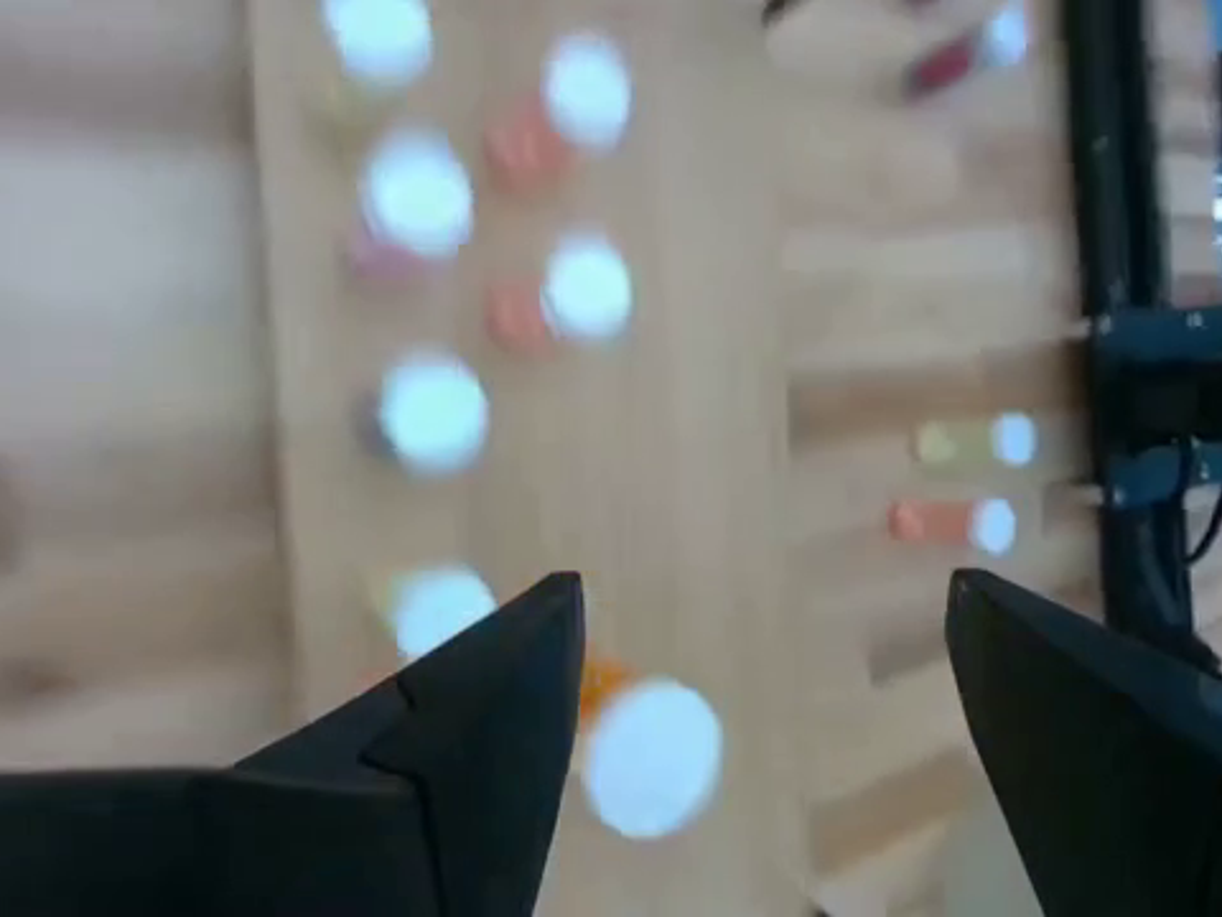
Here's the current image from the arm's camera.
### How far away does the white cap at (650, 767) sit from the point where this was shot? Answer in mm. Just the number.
240

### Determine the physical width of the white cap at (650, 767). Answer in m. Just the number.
0.044

